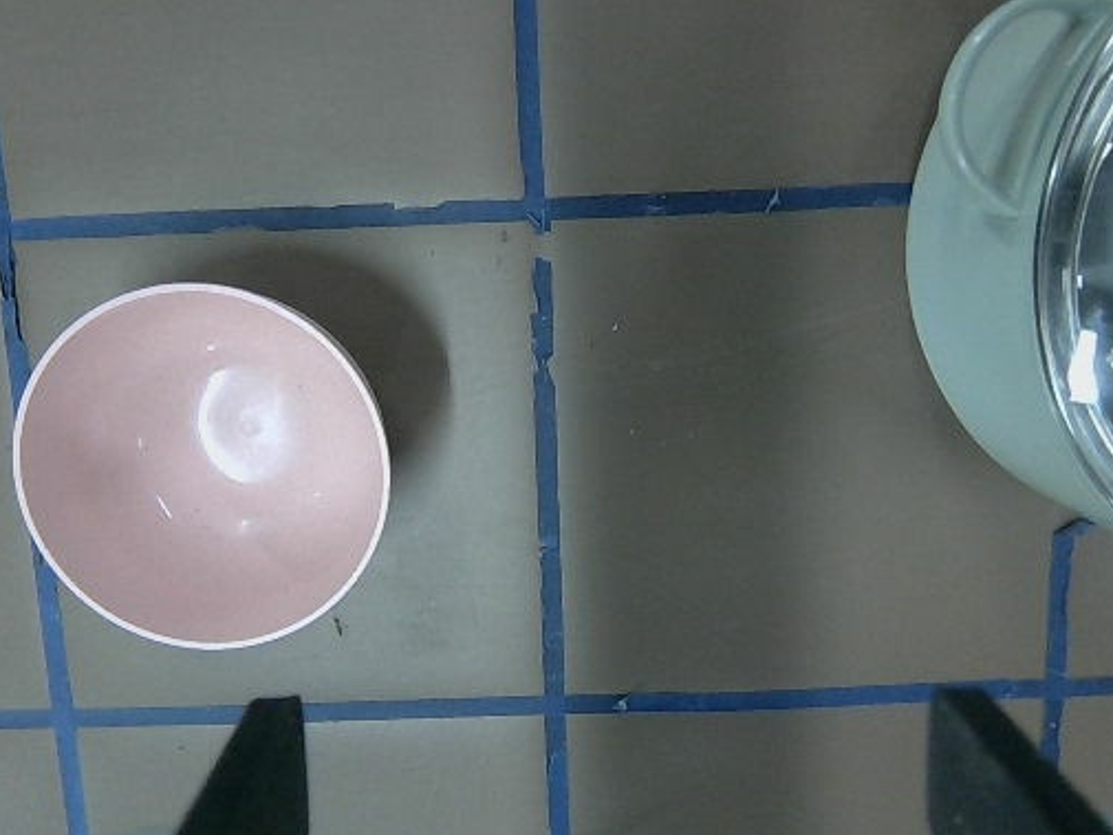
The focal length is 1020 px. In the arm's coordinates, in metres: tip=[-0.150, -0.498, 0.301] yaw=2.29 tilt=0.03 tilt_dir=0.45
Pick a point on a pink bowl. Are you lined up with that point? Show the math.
Pink bowl: pixel (199, 465)
Spot straight below the gripper: (567, 386)
Offset right in the picture ≈ -0.167 m
Offset up in the picture ≈ -0.031 m
Picture right, in the arm's axes = (cos(yaw), sin(yaw)) = (cos(2.29), sin(2.29)) = (-0.659, 0.752)
Picture up, in the arm's axes = (-sin(yaw), cos(yaw)) = (-0.752, -0.659)
Move = offset right * picture right + offset up * picture up = -0.167 * (-0.659, 0.752) + (-0.031) * (-0.752, -0.659) = (0.133, -0.105) m
Goal = tip + move = (-0.150, -0.498) + (0.133, -0.105) = (-0.017, -0.603) m
Distance to move = sqrt(0.133^2 + (-0.105)^2) = 0.169 m
Lined up (within 0.02 m)? 0.169 >= 0.02, so no
